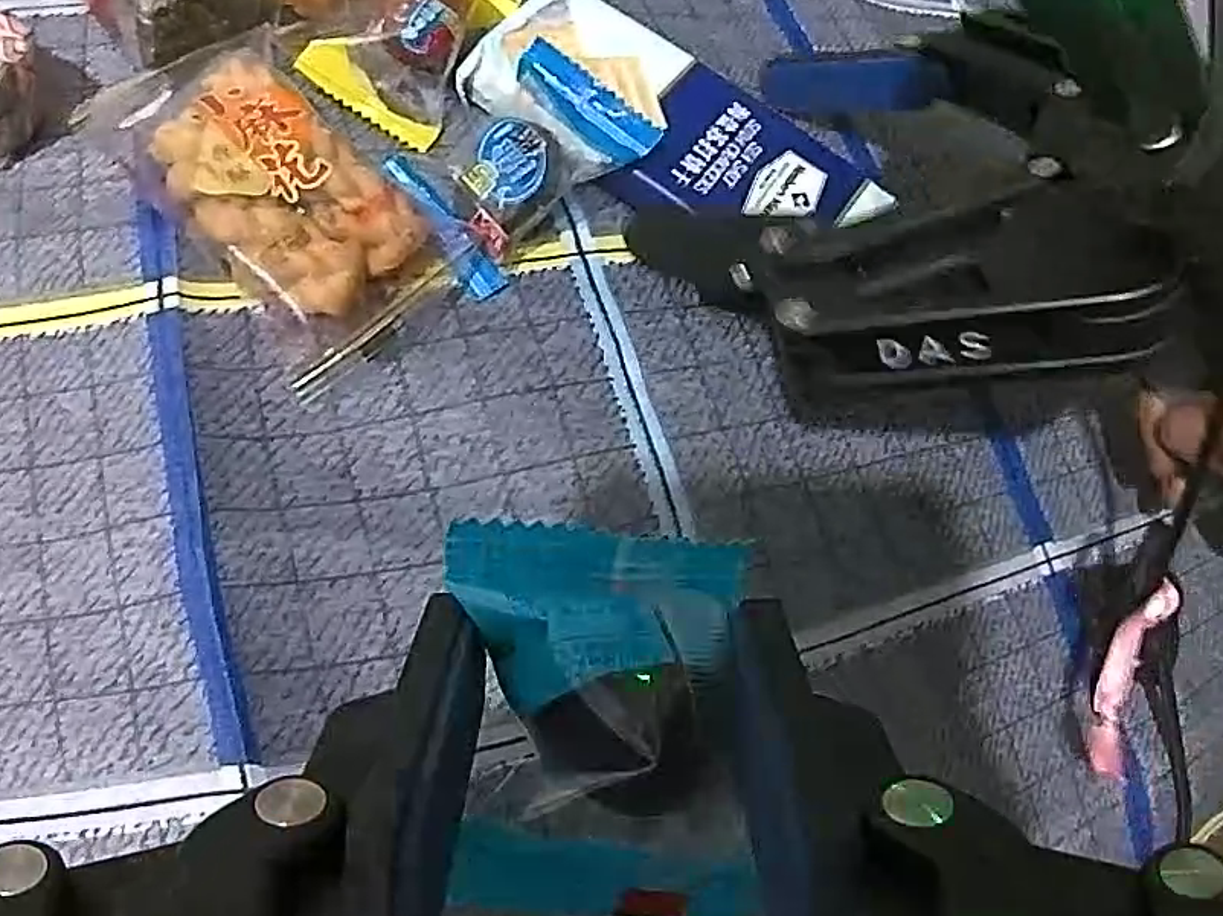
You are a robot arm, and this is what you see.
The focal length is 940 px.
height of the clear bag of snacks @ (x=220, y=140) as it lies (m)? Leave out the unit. 0.02
